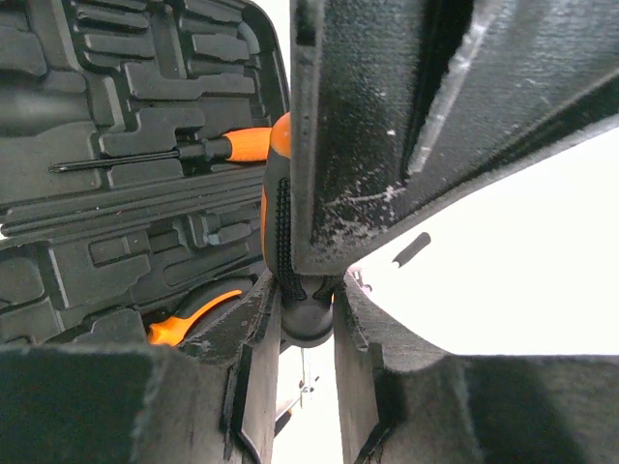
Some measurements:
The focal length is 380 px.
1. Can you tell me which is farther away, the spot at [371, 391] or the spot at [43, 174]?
the spot at [43, 174]
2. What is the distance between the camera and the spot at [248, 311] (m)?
0.097 m
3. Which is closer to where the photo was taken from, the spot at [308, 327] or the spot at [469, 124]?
the spot at [469, 124]
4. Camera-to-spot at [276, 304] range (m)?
0.103 m
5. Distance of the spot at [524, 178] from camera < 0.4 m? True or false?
false
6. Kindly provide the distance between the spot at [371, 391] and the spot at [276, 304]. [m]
0.058 m
